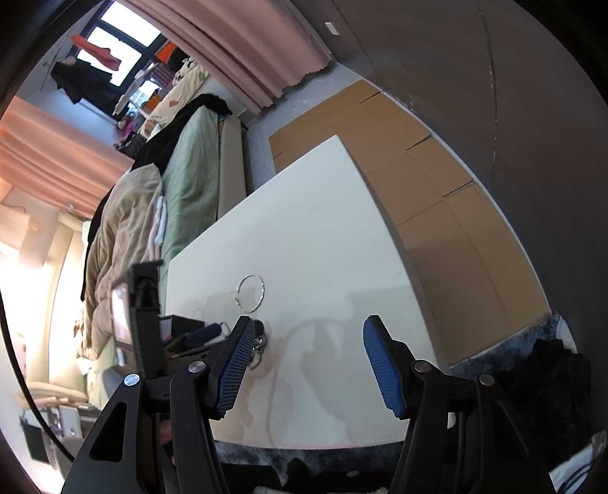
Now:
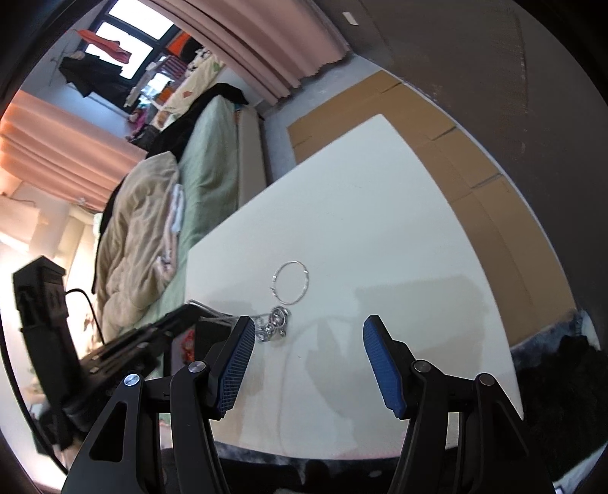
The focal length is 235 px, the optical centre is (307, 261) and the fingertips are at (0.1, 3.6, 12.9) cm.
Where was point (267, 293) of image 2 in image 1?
[233, 302]
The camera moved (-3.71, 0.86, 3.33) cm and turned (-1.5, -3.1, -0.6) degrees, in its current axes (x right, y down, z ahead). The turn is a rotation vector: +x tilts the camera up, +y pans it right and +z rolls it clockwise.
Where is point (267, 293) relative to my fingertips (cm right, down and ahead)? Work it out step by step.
Match in image 1: (233, 302)
Lens distortion: too large to triangulate
Depth ≈ 28.5 cm
Right of the camera = (x - centre x) × depth / focal length = (267 - 307) × 28.5 / 235 = -4.9 cm
Down from the camera = (y - centre y) × depth / focal length = (293 - 261) × 28.5 / 235 = 3.9 cm
From the fingertips = (right, down, depth) - fingertips = (-4.9, 3.9, 28.5) - (0.1, 3.6, 12.9) = (-5.0, 0.3, 15.6) cm
Is that point where the fingertips would close? no
